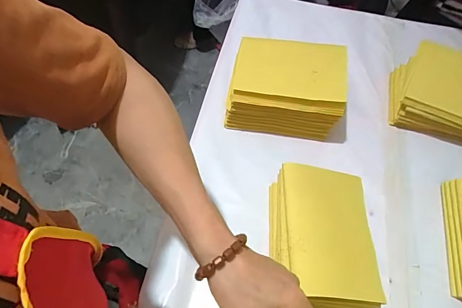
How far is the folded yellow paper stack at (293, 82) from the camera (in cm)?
53.7
